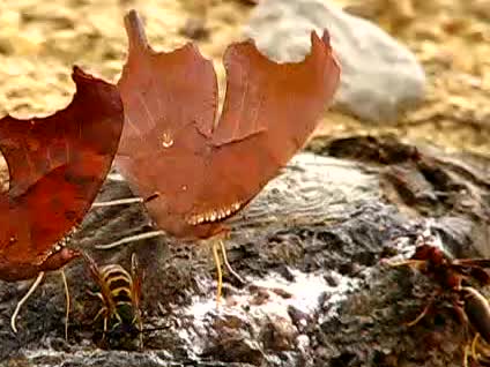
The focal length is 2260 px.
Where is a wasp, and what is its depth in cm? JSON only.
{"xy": [119, 298], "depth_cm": 31.3}
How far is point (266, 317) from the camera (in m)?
0.321
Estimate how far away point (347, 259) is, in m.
0.341
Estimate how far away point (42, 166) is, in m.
0.304
